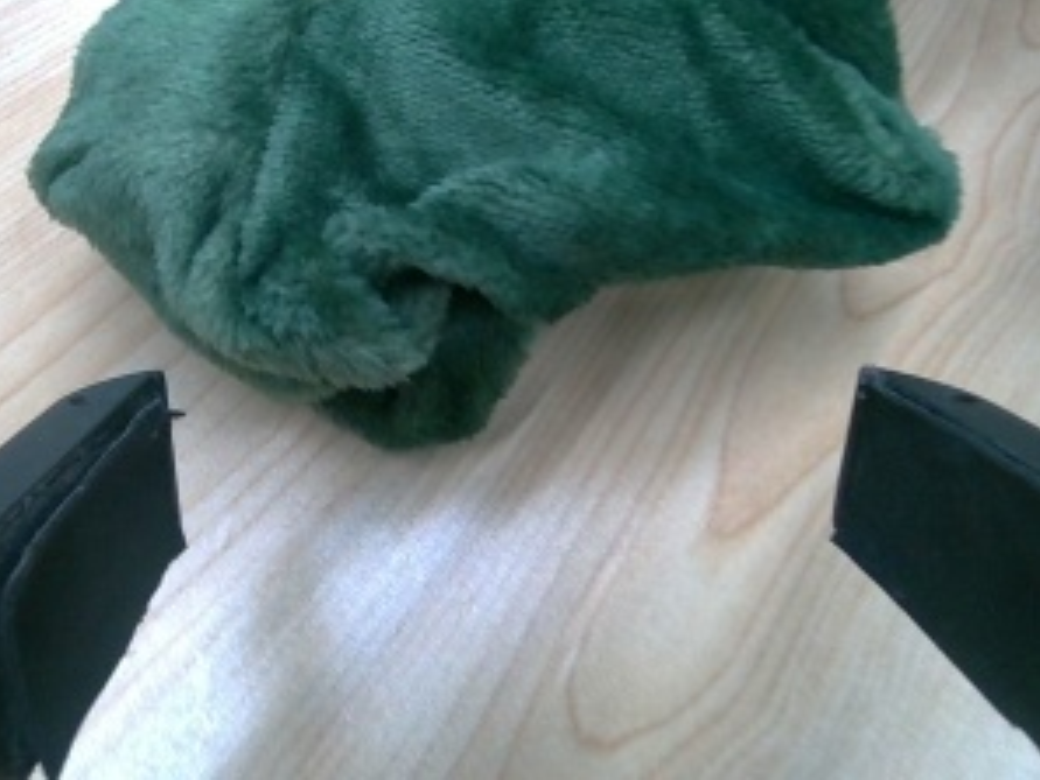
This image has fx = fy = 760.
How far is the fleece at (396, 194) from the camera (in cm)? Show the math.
Actual size ≈ 15.2 cm
Edge pixels: (36, 194), (957, 194)
Apparent size = 957 - 36 = 921 px
Distance = focal length · actual size / apparent size = 760 · 15.2 / 921 = 12.5 cm
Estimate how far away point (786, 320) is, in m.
0.154
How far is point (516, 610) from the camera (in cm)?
13.1
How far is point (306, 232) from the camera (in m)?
0.107
